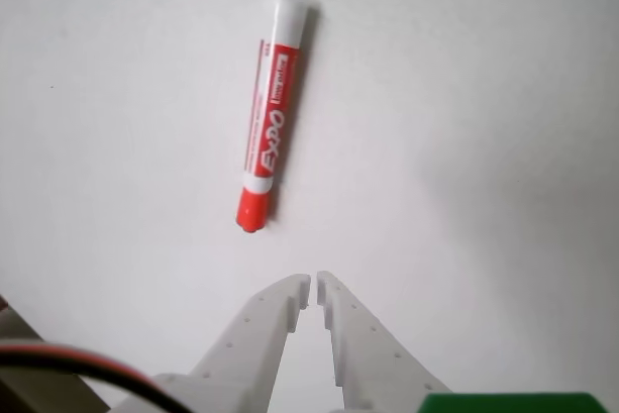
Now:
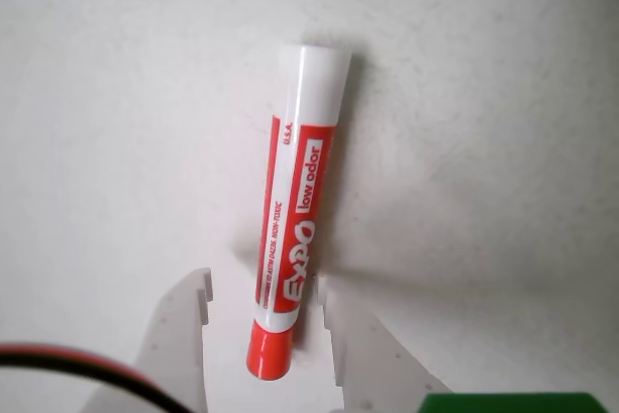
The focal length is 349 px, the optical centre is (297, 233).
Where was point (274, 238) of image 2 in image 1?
[257, 120]
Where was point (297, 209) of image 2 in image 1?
[271, 100]
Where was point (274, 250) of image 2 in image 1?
[257, 129]
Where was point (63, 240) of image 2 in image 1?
[125, 130]
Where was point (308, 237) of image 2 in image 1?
[278, 123]
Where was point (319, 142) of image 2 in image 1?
[286, 57]
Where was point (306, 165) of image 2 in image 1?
[277, 70]
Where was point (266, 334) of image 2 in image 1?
[249, 194]
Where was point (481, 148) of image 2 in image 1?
[385, 74]
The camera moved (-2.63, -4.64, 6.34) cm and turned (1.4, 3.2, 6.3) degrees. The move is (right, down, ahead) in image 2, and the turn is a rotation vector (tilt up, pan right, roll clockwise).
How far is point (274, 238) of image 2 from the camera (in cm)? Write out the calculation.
In image 1: (257, 120)
Lens distortion: small
Without the rotation = (257, 120) rotated by (-1.4, -3.2, -6.3) degrees = (226, 135)
Shift in y = 135 − 238 = -103 px
Pixels from centre = 135 − 233 = -98 px
Depth = (focal length × move down − pixels from centre × move ahead) ÷ shift = (349 × (-4.64) − (-98) × 6.34) ÷ (-103) = (-1619.36 − (-621.32)) ÷ (-103) = -998.04 ÷ (-103) = 9.7 cm
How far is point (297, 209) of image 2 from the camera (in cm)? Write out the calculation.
In image 1: (271, 100)
Lens distortion: small
Without the rotation = (271, 100) rotated by (-1.4, -3.2, -6.3) degrees = (238, 113)
Shift in y = 113 − 209 = -96 px
Pixels from centre = 113 − 233 = -120 px
Depth = (focal length × move down − pixels from centre × move ahead) ÷ shift = (349 × (-4.64) − (-120) × 6.34) ÷ (-96) = (-1619.36 − (-760.8)) ÷ (-96) = -858.56 ÷ (-96) = 8.9 cm
